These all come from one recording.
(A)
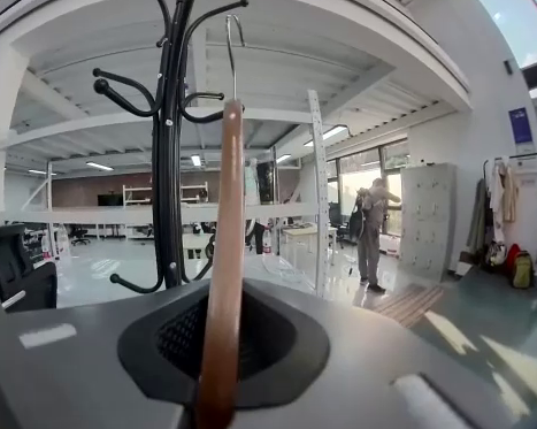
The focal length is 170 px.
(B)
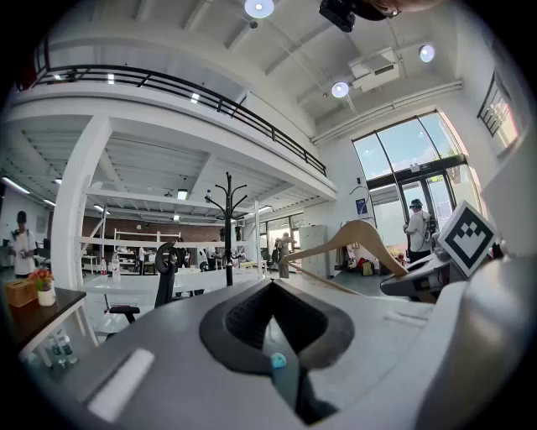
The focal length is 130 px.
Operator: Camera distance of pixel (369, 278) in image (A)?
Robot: ~8.1 feet.
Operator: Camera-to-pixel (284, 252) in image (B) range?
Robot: ~11.2 feet.
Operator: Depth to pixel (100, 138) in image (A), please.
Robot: ~2.0 feet.
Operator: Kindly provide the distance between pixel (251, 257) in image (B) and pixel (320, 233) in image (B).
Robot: ~11.0 feet.
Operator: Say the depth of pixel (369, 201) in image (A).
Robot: ~7.9 feet.
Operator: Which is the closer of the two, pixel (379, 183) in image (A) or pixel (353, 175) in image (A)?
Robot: Pixel (379, 183) in image (A).
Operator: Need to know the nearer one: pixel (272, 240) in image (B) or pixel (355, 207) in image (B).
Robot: Pixel (355, 207) in image (B).
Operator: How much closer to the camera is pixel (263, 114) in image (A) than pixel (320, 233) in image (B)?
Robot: 10.7 feet.
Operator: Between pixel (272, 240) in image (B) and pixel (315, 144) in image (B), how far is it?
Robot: ~14.7 feet.
